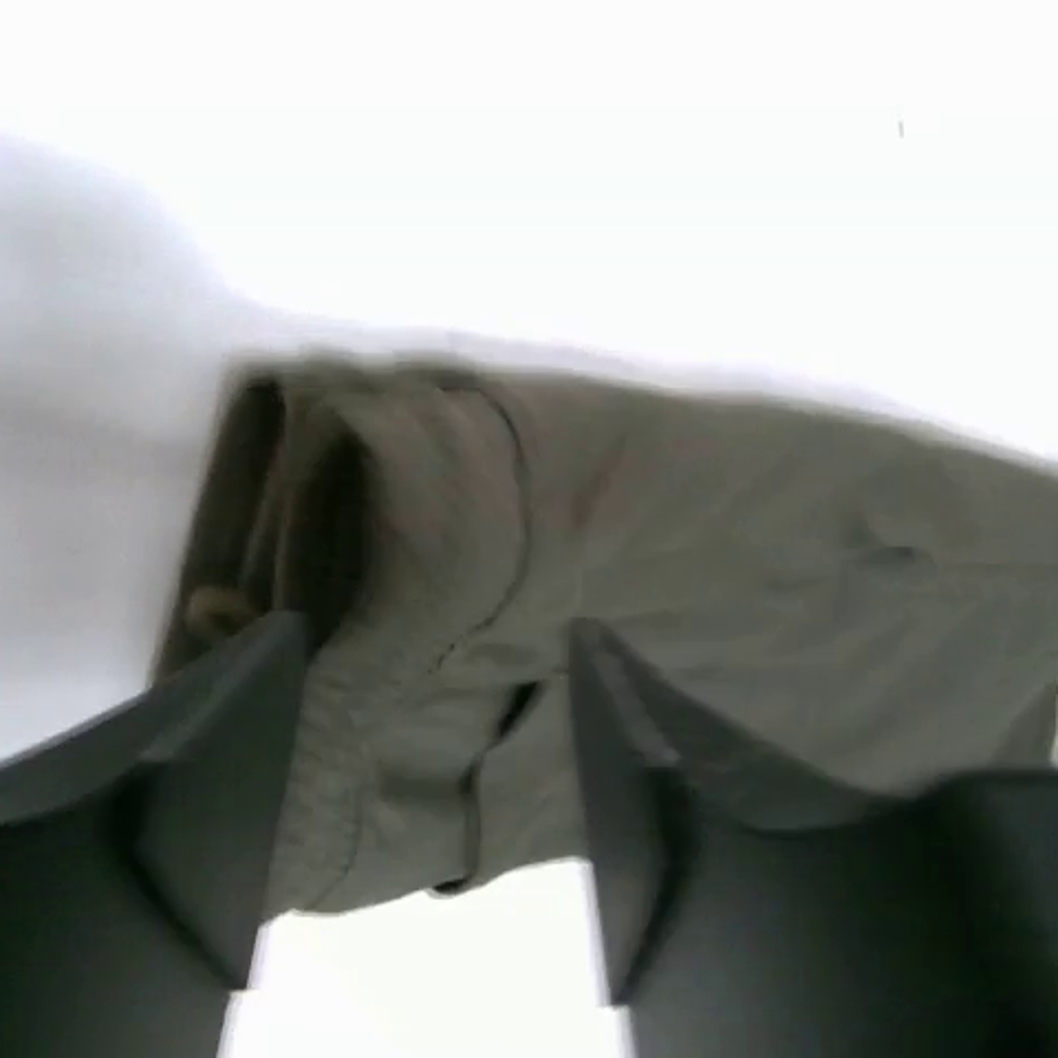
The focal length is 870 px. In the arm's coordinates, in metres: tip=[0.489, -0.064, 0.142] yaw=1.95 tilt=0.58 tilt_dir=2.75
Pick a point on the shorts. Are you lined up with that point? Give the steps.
Shorts: pixel (702, 552)
Spot straight below the gripper: (300, 452)
Error right in the image: about 0.136 m
Error up in the image: about -0.059 m
Image right, in the arm's axes = (cos(yaw), sin(yaw)) = (cos(1.95), sin(1.95)) = (-0.370, 0.929)
Image up, in the arm's axes = (-sin(yaw), cos(yaw)) = (-0.929, -0.370)
Move = error right * image right + error up * image up = 0.136 * (-0.370, 0.929) + (-0.059) * (-0.929, -0.370) = (0.004, 0.148) m
Goal = tip + move = (0.489, -0.064) + (0.004, 0.148) = (0.493, 0.084) m
Distance to move = sqrt(0.004^2 + 0.148^2) = 0.148 m
Lined up (within 0.02 m)? 0.148 >= 0.02, so no
